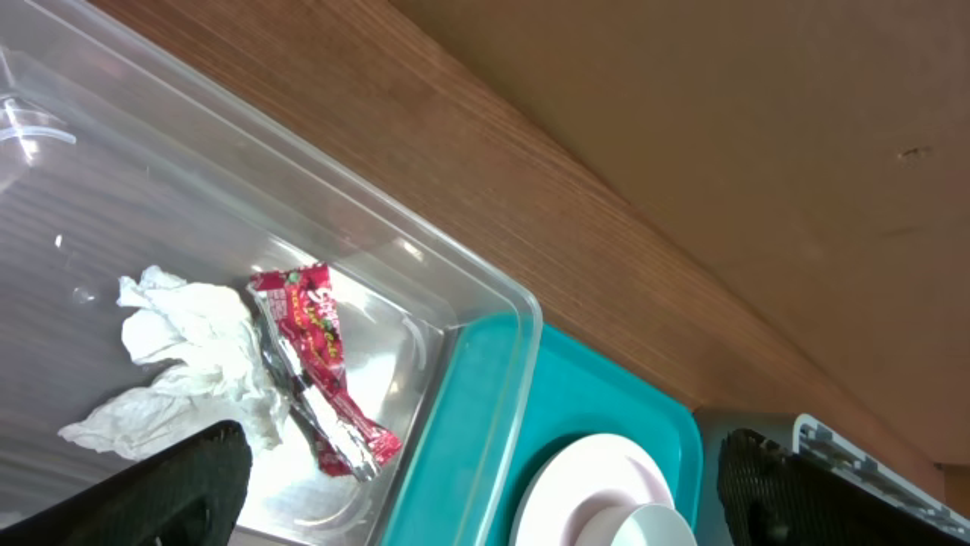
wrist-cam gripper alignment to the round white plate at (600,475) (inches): 3.9 to the right, 10.6 down
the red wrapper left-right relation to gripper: left
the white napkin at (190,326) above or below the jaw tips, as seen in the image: above
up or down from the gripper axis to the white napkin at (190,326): down
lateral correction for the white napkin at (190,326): left
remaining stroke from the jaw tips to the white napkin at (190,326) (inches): 6.2
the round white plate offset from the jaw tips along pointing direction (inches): 9.2
